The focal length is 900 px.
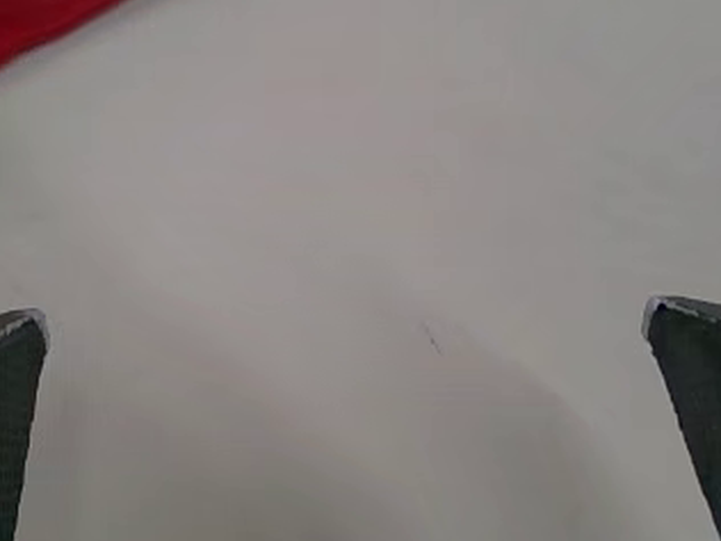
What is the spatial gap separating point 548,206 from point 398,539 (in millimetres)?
72

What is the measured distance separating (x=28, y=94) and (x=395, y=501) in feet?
0.364

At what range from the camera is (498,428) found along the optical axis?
0.137m

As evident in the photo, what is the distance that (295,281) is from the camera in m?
0.153

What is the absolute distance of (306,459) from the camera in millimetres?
132

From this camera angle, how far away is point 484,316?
5.96 inches

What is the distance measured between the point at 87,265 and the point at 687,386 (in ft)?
0.319

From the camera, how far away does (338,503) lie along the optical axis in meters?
0.128

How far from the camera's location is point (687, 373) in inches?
3.91

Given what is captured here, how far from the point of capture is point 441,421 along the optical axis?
138mm

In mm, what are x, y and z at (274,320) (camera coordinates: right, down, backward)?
(-14, 8, -148)

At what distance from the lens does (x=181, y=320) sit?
0.145 meters

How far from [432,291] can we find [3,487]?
86 mm

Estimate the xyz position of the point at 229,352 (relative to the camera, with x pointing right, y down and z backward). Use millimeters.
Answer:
(-21, 13, -142)

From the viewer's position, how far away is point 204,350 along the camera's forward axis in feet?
0.465

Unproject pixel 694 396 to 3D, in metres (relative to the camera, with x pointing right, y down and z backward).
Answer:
(0.035, 0.013, -0.098)
